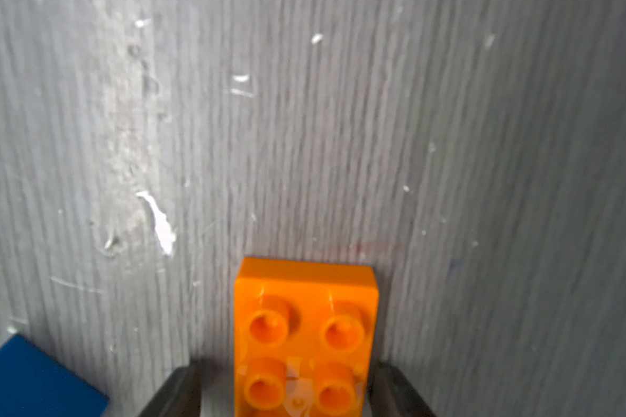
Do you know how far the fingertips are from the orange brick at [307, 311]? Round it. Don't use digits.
three centimetres
